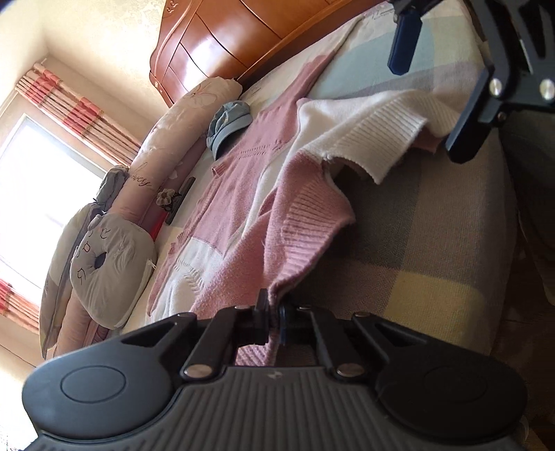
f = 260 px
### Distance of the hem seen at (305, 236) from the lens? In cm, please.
Approx. 16.2 centimeters

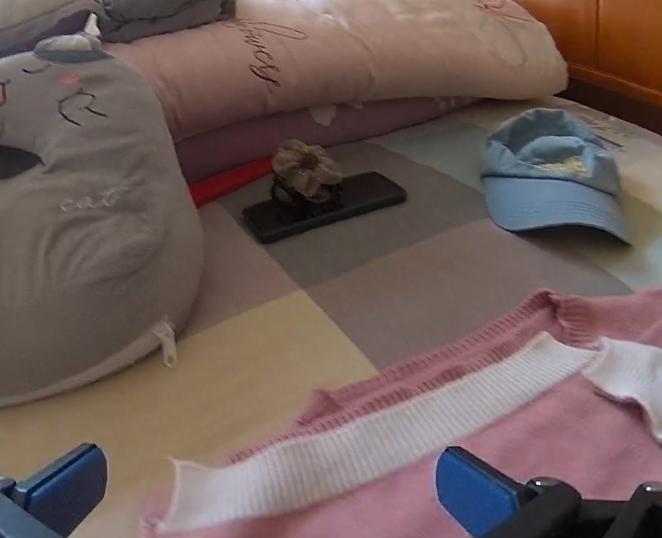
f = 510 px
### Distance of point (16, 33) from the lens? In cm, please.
Approx. 46.6 centimeters

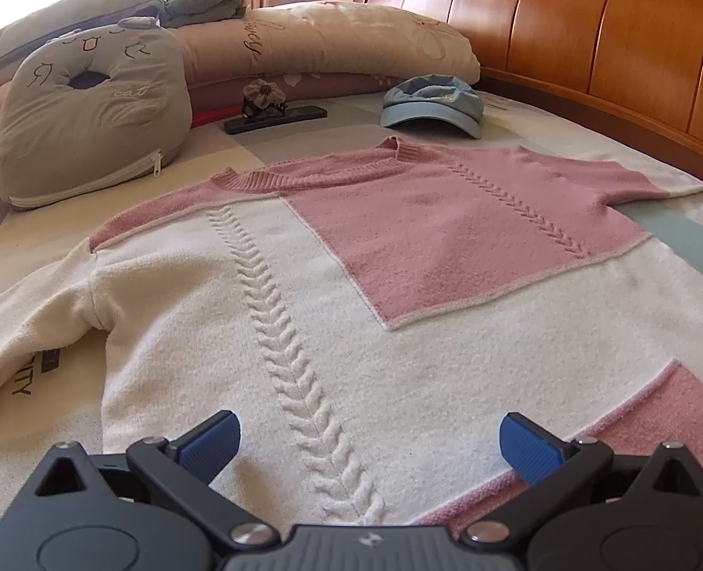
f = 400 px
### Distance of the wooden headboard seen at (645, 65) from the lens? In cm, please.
Approx. 58.6 centimeters

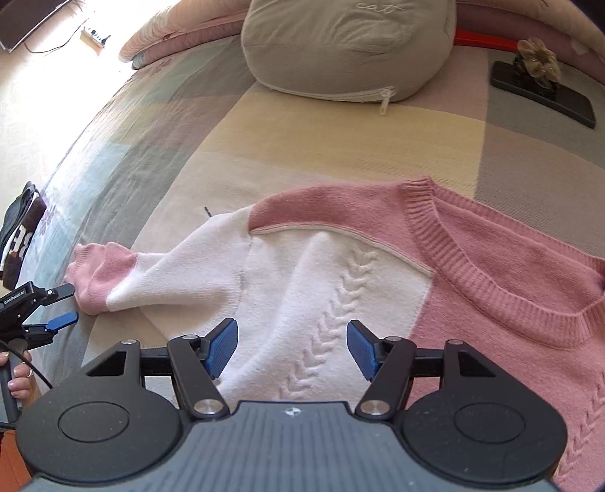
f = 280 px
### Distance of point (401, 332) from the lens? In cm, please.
Approx. 18.5 centimeters

